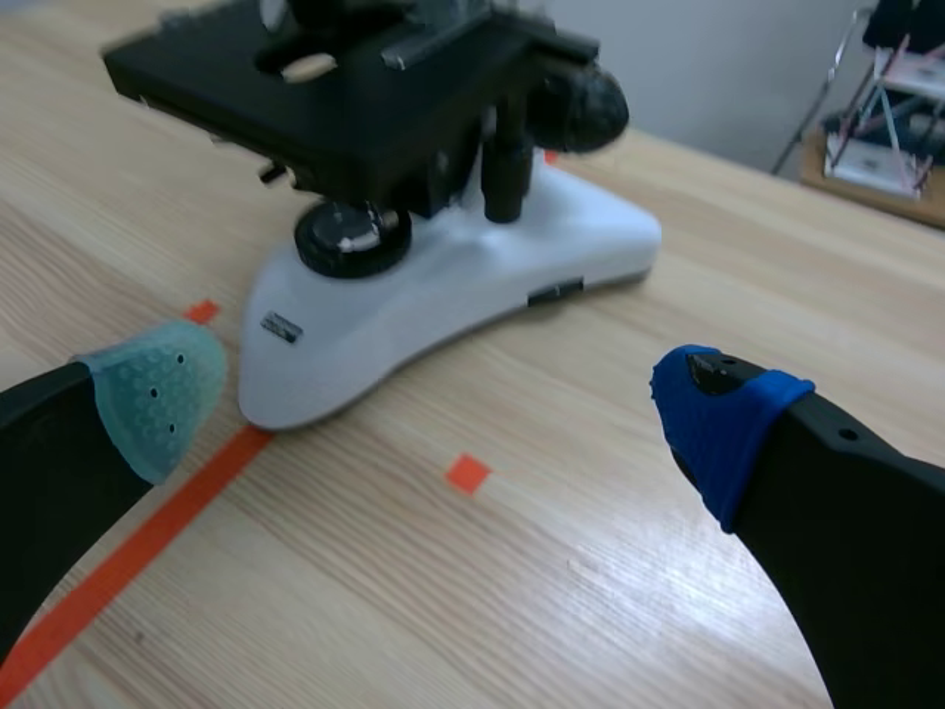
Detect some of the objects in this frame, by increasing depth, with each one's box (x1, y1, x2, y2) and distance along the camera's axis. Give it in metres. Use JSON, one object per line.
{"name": "black and white microscope", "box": [105, 0, 662, 430], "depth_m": 0.209}
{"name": "small red tape square", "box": [185, 300, 220, 325], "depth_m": 0.390}

